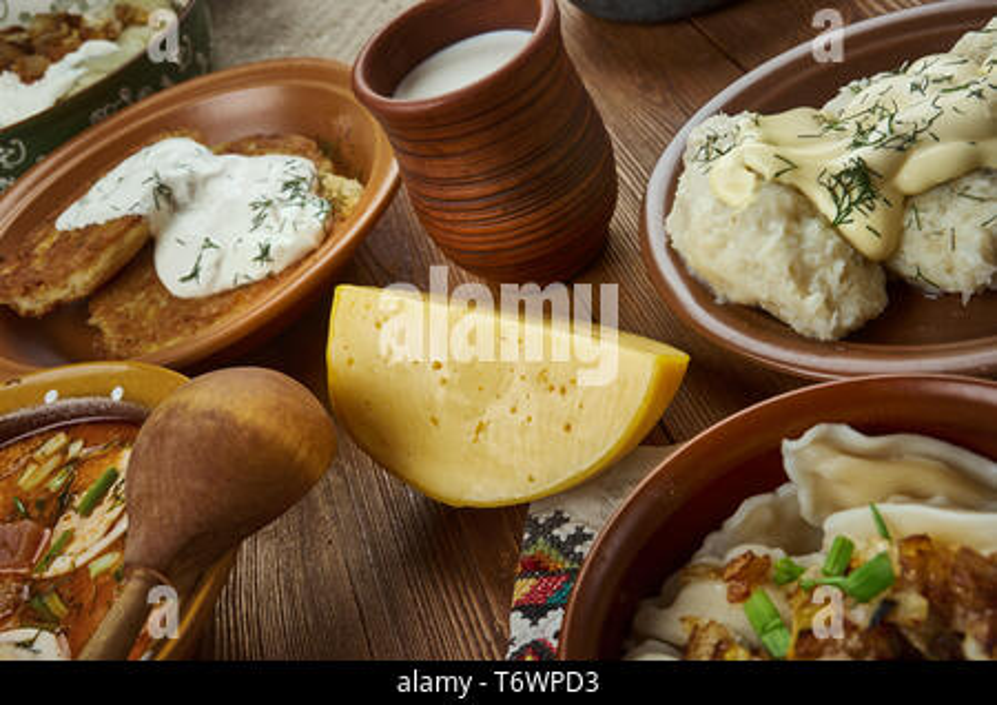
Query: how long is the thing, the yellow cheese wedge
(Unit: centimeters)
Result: 11.8 centimetres
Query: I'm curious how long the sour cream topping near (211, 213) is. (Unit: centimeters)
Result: 11.5 centimetres
